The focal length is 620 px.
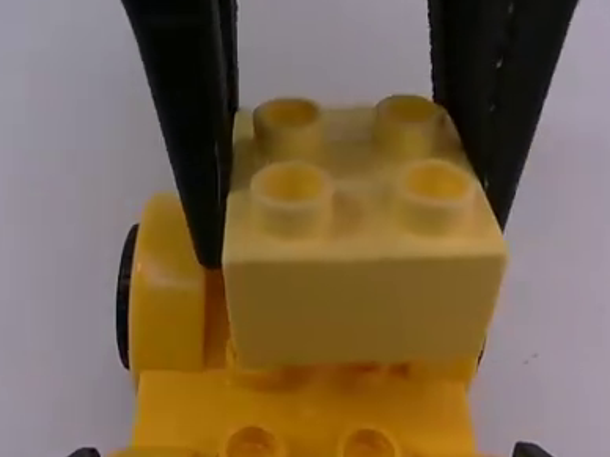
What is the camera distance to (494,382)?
0.408ft

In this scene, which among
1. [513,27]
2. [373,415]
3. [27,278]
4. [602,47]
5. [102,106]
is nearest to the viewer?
[513,27]

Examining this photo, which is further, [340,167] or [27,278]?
[27,278]

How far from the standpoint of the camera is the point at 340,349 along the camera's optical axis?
8.3cm

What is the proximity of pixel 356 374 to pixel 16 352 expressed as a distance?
70 mm

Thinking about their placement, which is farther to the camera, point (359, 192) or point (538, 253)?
point (538, 253)

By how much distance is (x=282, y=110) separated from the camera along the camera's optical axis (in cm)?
8.9

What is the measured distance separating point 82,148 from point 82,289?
0.140 feet

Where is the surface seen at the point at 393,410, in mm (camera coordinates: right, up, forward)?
(14, -29, 97)

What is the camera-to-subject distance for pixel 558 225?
0.496 feet

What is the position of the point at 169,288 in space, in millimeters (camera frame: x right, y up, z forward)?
(-22, -10, 98)

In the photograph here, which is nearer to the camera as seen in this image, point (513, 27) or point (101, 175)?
point (513, 27)

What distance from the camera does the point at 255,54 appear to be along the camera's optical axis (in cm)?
17.9

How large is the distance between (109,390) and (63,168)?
6.1cm

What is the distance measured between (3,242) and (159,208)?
5.4cm

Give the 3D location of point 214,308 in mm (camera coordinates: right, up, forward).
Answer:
(-15, -13, 101)

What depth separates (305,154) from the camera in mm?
85

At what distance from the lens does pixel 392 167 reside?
84 mm

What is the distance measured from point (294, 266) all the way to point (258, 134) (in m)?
0.02

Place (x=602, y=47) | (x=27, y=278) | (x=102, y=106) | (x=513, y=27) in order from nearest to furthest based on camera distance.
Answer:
1. (x=513, y=27)
2. (x=27, y=278)
3. (x=102, y=106)
4. (x=602, y=47)

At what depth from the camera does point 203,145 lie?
7.7cm

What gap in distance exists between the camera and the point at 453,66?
9.1 cm

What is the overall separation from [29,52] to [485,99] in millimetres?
148
